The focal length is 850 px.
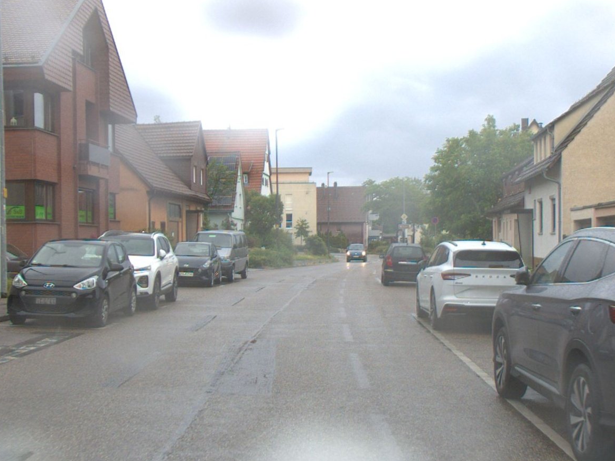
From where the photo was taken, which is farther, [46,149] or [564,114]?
[564,114]

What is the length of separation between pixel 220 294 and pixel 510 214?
25.3 m

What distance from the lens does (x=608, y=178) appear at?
3114 cm

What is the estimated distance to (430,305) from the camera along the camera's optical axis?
16.9 m

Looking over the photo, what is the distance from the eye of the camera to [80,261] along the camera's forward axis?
1446cm

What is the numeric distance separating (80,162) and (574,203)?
18501 mm

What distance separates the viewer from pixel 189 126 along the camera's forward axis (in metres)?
55.4

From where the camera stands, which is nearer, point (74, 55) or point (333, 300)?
point (333, 300)

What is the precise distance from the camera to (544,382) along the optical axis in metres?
7.37

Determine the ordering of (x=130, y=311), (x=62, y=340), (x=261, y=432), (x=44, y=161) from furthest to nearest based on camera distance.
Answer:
(x=44, y=161) → (x=130, y=311) → (x=62, y=340) → (x=261, y=432)

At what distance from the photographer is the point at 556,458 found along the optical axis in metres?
6.36

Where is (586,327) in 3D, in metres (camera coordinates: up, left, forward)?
(-0.60, -1.80, 5.55)

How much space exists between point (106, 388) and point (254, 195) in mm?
68981

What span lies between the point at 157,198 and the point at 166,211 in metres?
1.86

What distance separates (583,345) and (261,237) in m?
69.7

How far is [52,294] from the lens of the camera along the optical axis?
14.4 m

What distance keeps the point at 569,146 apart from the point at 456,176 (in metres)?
26.5

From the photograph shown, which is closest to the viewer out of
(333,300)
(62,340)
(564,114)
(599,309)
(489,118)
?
(599,309)

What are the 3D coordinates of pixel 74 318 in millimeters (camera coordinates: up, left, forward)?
(-1433, 3983, 14481)

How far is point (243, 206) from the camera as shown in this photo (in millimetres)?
75045

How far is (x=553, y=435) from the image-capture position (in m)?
7.19

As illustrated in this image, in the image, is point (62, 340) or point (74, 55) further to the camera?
point (74, 55)

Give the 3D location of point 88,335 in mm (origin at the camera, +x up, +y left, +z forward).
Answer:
(-1633, 3592, 13882)
